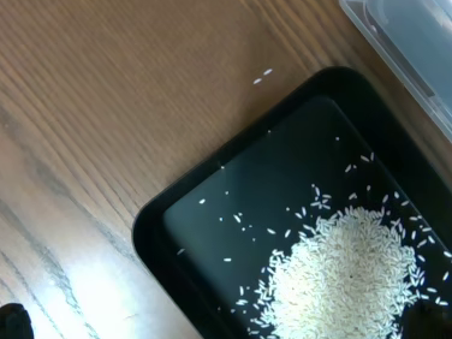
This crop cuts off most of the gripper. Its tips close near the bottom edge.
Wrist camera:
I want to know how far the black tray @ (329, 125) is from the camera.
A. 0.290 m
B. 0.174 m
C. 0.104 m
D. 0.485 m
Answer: A
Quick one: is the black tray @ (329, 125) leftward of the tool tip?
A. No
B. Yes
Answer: A
